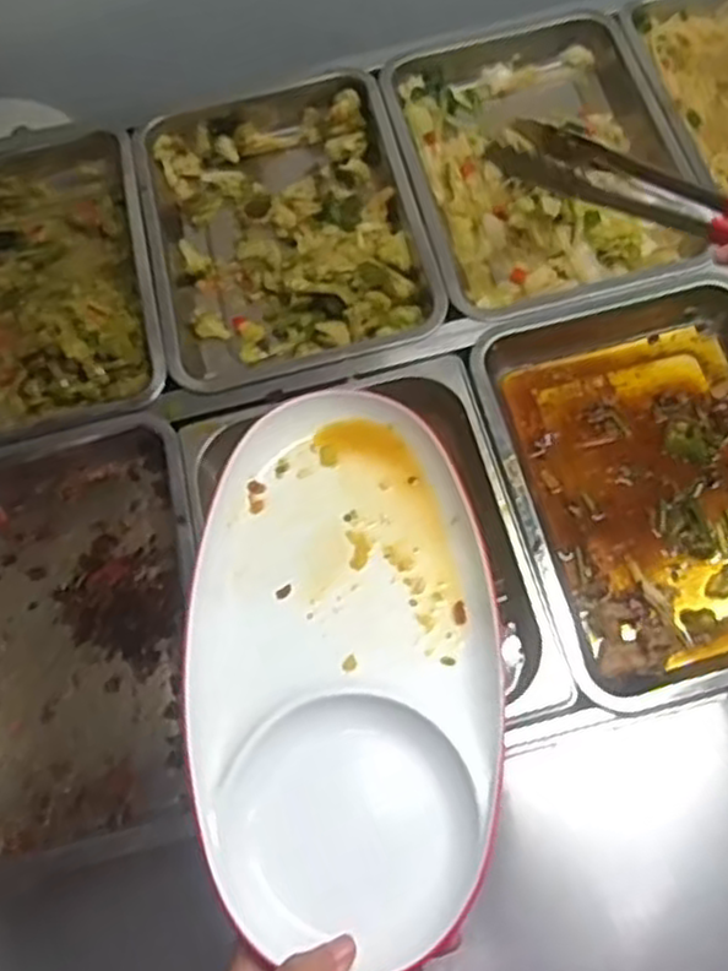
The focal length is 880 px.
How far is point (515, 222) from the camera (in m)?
0.873
